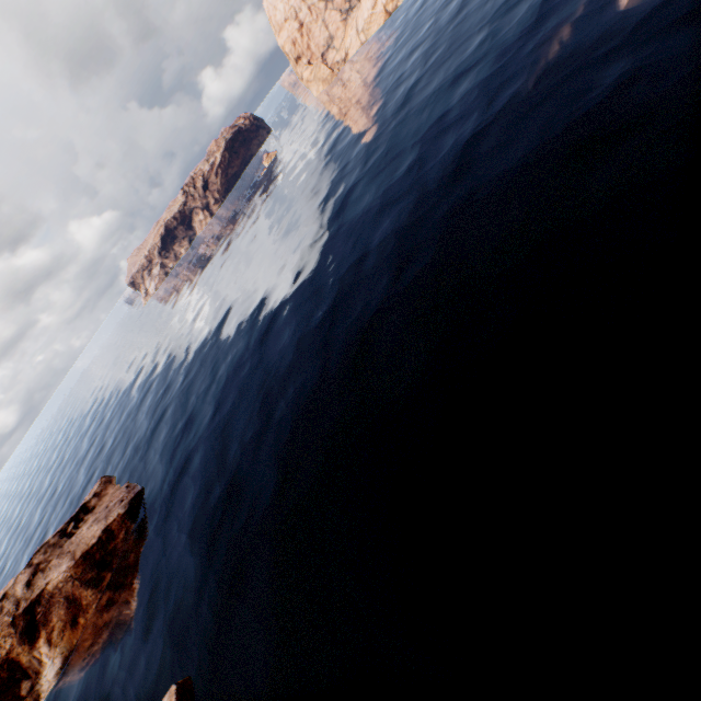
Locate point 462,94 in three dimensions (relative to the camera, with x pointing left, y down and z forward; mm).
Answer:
(-12622, -28754, 39406)

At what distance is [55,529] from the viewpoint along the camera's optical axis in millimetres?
69438

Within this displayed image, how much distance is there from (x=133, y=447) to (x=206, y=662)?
46.5 meters

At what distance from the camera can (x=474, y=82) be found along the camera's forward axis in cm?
3878

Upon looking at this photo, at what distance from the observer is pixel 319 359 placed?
106ft

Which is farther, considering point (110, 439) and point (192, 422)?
point (110, 439)

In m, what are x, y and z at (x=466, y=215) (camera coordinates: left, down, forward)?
(-9.23, -10.81, 28.00)

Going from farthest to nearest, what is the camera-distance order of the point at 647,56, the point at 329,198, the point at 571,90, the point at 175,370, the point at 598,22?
the point at 175,370
the point at 329,198
the point at 598,22
the point at 571,90
the point at 647,56

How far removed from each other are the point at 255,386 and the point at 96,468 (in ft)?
182

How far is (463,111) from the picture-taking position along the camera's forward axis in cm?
3725

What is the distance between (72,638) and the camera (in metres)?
37.9

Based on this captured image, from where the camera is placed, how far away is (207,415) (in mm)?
44406

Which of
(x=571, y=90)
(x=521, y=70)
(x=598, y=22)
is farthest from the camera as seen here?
(x=521, y=70)

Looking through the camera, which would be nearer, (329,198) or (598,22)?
(598,22)

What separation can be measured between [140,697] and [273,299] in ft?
132

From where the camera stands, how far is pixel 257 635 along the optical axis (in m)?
21.4

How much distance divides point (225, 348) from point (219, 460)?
20898 mm

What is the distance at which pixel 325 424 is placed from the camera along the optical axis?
27062 mm

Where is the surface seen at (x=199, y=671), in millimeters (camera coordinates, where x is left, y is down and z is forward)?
(9997, 21339, 23266)

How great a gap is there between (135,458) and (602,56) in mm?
72927

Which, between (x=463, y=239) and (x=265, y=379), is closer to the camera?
(x=463, y=239)

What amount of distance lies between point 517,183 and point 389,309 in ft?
42.7

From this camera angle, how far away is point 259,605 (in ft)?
74.2
